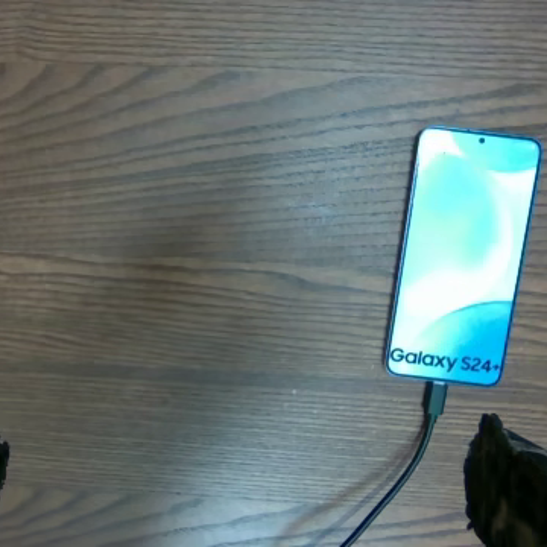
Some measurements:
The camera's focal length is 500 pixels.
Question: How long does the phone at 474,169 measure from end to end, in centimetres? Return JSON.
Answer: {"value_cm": 15.7}

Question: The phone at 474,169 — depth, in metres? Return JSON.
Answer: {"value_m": 0.302}

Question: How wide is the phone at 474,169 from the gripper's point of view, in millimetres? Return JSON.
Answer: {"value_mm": 76}

